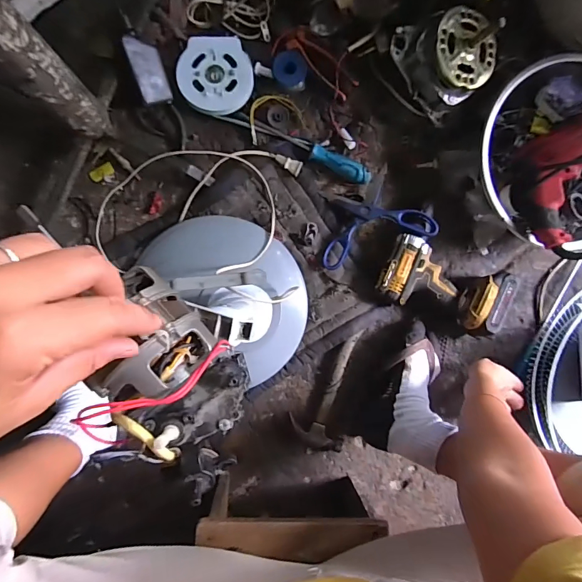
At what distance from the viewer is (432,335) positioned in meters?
0.671

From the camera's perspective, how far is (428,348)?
65.5cm

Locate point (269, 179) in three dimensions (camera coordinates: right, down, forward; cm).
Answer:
(-3.4, -18.5, 66.8)

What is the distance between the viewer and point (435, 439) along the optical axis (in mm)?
541

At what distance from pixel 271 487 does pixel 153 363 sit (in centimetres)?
56.2

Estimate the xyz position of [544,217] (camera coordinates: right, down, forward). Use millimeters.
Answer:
(397, -113, 592)

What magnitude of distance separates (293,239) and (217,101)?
251 millimetres

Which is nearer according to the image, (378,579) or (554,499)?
(554,499)

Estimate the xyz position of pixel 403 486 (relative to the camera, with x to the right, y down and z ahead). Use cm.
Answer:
(21.7, 37.5, 70.8)

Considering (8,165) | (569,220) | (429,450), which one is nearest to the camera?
(429,450)

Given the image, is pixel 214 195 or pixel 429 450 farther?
pixel 214 195

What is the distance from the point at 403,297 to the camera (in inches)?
25.49

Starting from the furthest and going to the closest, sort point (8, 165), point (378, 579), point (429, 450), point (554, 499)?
point (8, 165), point (429, 450), point (378, 579), point (554, 499)

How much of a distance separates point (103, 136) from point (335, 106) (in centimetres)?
38.0

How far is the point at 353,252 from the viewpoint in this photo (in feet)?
2.256

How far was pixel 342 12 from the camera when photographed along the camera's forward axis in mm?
627

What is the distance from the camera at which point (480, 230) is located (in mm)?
693

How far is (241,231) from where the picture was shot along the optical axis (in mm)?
663

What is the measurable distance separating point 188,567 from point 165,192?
1.804ft

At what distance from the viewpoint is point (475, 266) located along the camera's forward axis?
71.0 centimetres

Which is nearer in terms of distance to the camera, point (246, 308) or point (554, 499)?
point (554, 499)

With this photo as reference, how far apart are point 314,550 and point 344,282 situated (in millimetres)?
414

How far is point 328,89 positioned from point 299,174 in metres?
0.149
